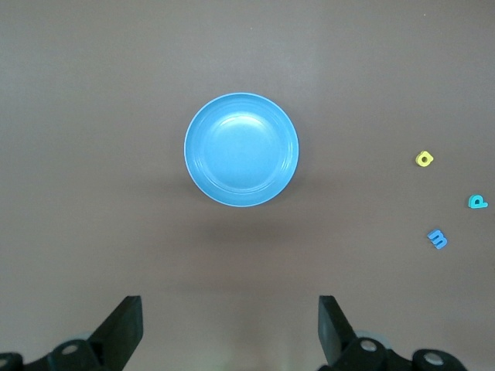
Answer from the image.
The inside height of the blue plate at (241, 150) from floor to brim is 1.9 cm.
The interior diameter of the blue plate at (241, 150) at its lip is 18.5 cm.
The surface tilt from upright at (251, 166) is 87 degrees.
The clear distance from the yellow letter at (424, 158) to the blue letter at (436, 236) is 12.9 cm.
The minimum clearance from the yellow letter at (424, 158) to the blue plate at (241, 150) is 21.8 cm.
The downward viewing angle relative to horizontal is 77 degrees.
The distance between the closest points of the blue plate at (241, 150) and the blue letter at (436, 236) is 29.6 cm.
